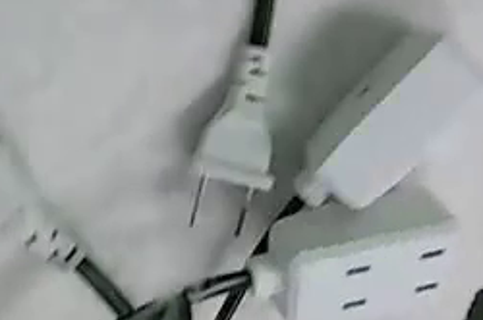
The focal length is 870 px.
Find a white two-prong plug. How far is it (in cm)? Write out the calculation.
Position in the image: (234, 147)
Opposite edges: (203, 135), (268, 141)
Size in pixels = √((268 − 203)² + (141 − 135)²) = 65 px
True size ≈ 1.8 cm
Depth = focal length × true size / size in pixels = 870 × 1.8 / 65 = 24.1 cm
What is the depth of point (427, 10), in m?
0.241
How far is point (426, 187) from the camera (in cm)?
25.0
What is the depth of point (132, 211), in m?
0.246
